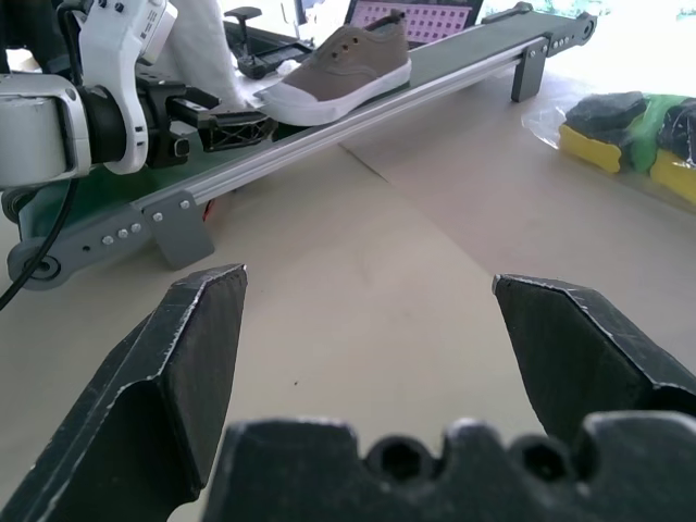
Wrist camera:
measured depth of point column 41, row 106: 231 millimeters
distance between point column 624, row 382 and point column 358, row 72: 363 millimeters
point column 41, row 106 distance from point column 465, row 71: 371 millimeters
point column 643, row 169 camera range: 362 millimeters
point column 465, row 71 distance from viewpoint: 438 millimeters
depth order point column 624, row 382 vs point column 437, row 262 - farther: Point column 437, row 262
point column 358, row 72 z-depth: 375 millimeters
